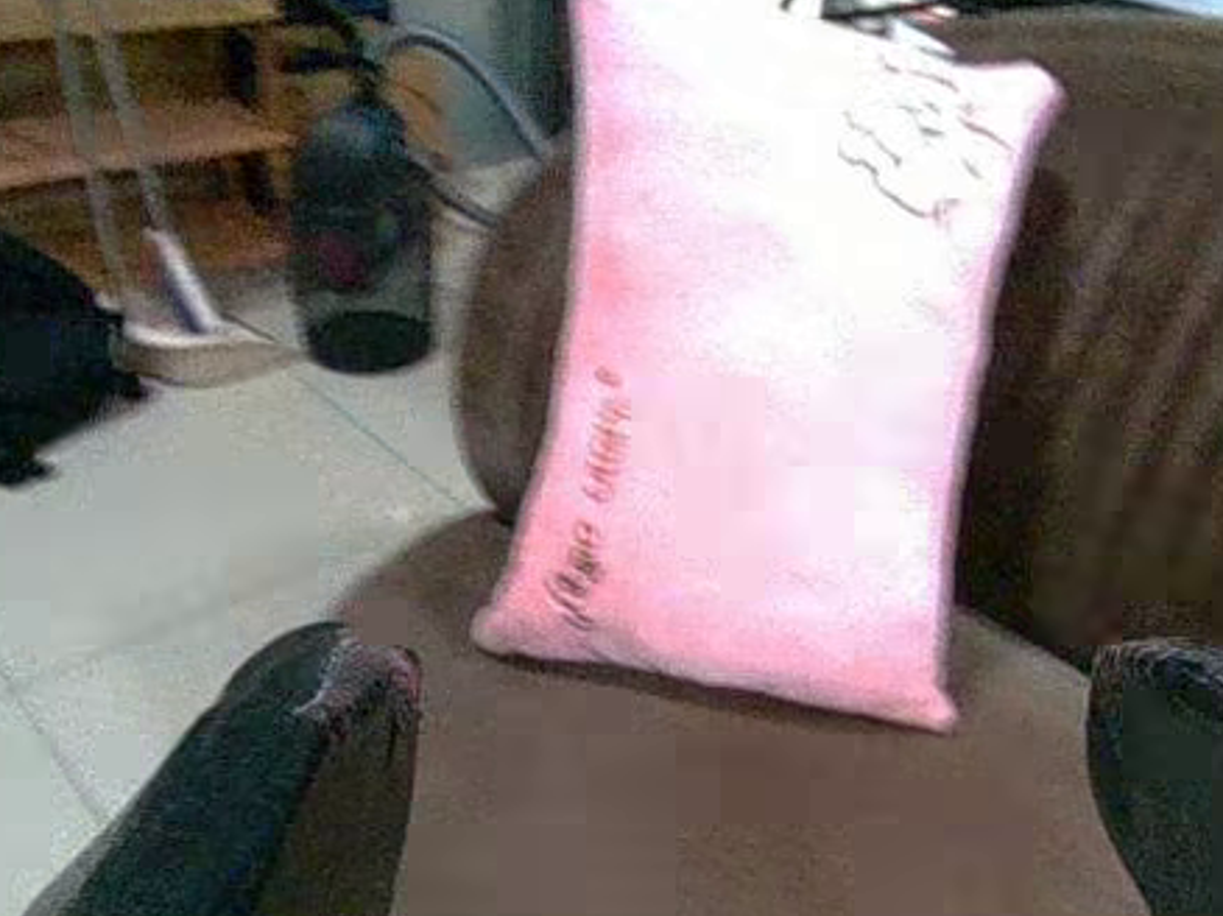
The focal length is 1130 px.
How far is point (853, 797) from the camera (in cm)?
58.5
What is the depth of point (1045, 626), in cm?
71.9
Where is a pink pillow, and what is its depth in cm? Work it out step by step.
Location: (746, 350)
Endpoints: (708, 686), (820, 22)
Size in the image = √((820 − 708)² + (686 − 22)²) = 673 px
True size ≈ 36.2 cm
Depth = focal length × true size / size in the image = 1130 × 36.2 / 673 = 60.8 cm
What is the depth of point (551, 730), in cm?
59.9
